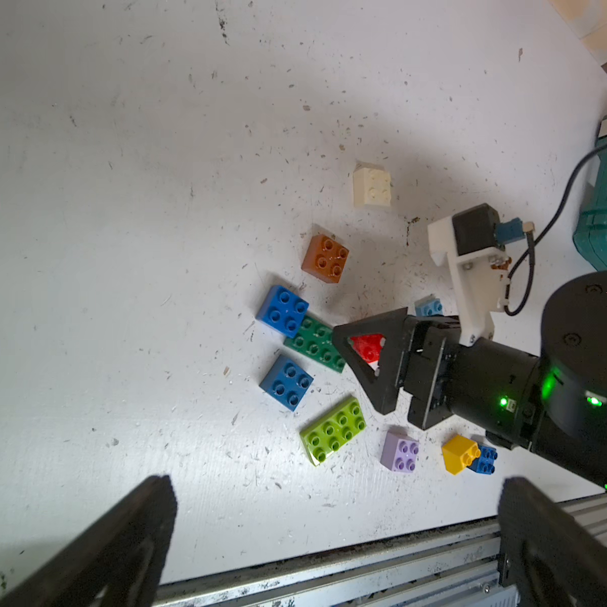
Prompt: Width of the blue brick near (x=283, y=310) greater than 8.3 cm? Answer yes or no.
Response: no

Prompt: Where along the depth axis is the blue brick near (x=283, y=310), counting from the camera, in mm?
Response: 283

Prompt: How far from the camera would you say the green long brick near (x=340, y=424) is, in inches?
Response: 12.6

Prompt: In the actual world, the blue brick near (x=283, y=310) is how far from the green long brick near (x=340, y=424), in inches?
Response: 4.7

